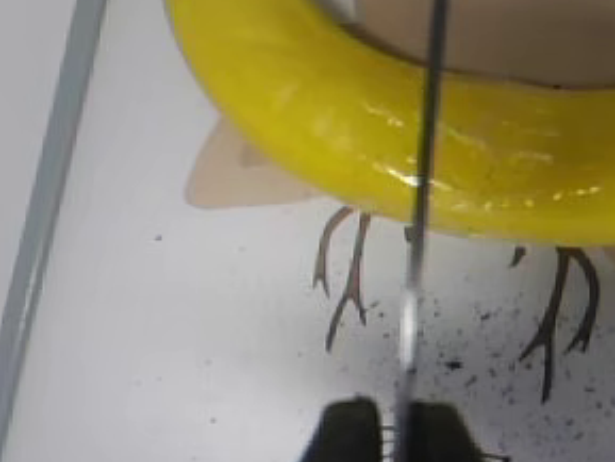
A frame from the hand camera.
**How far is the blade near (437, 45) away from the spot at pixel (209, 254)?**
3.0 inches

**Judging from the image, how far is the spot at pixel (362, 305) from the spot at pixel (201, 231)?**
1.8 inches

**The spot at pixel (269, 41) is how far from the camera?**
8.9 inches

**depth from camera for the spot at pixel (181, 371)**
10.4 inches

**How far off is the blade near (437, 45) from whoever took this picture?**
9.9 inches

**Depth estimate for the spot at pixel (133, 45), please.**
10.5 inches

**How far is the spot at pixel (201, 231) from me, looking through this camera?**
10.3 inches

